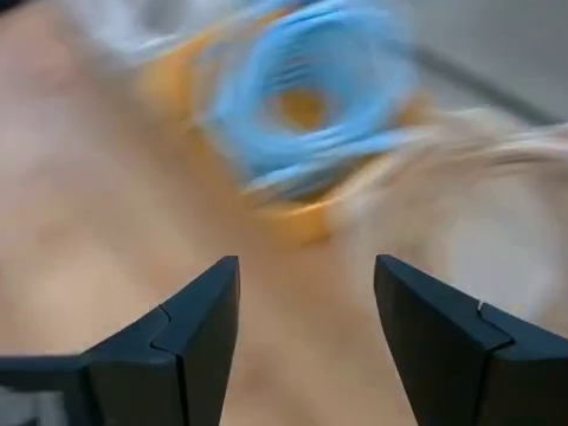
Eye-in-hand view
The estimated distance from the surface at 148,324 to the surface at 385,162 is 0.21 metres.
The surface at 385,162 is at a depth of 0.25 metres.
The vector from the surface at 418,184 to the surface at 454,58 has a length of 0.24 metres.
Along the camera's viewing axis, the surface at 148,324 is 0.07 metres out.
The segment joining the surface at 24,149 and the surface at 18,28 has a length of 0.22 metres.
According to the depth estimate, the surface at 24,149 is 0.38 metres from the camera.
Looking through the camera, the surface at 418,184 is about 0.27 metres away.
